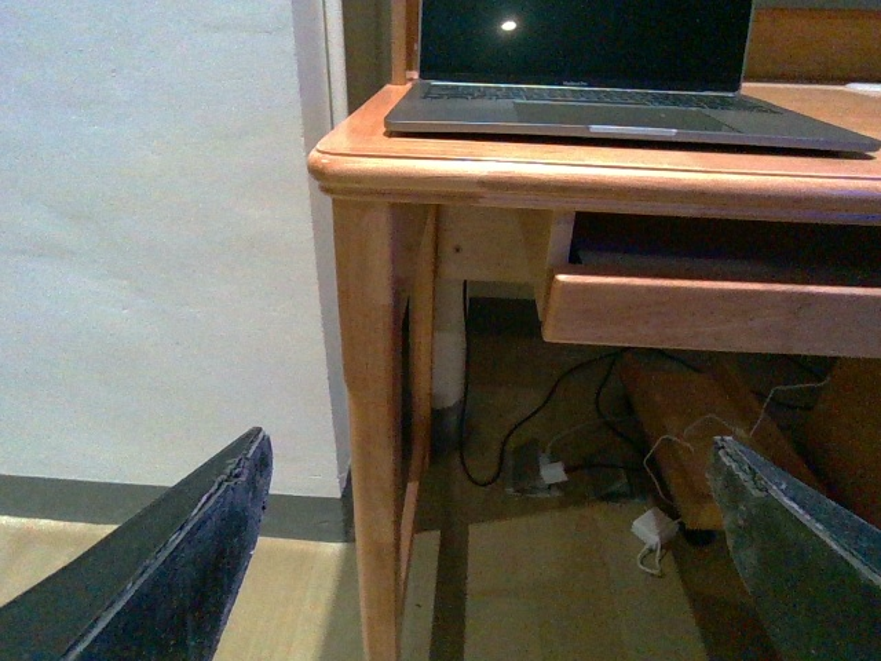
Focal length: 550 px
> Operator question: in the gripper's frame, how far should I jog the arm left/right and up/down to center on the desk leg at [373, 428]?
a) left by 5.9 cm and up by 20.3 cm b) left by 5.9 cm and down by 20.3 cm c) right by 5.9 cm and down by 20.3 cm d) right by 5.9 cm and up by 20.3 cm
b)
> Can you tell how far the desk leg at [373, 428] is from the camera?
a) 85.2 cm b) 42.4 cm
b)
